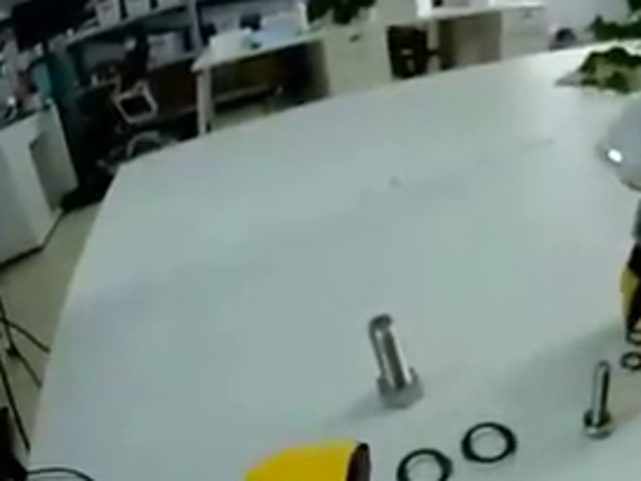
Q1. What's the depth of the spot at <192, 451> in this frame (cm)?
A1. 35 centimetres

Q2. How far off is the spot at <618, 333> from whoever took this picture (cm)?
A2. 33 centimetres

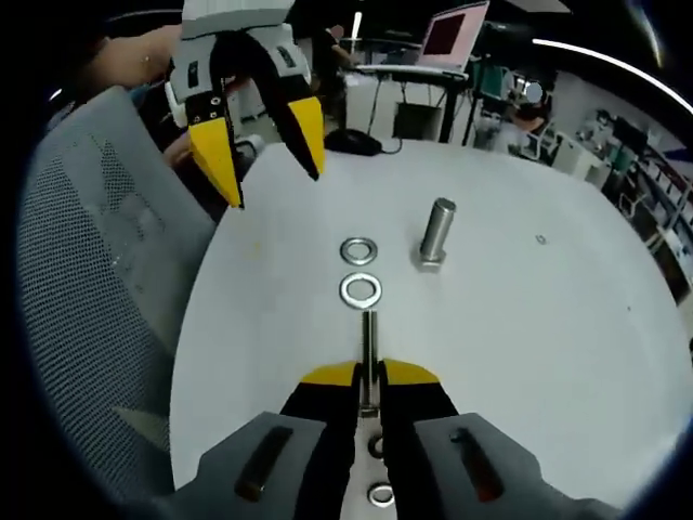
Q3. What's the depth of the white counter @ <520, 358> in this frame (cm)?
A3. 15 centimetres

Q4. How far off is the threaded stud @ <436, 232> from whoever took this picture (cm)?
A4. 18 centimetres

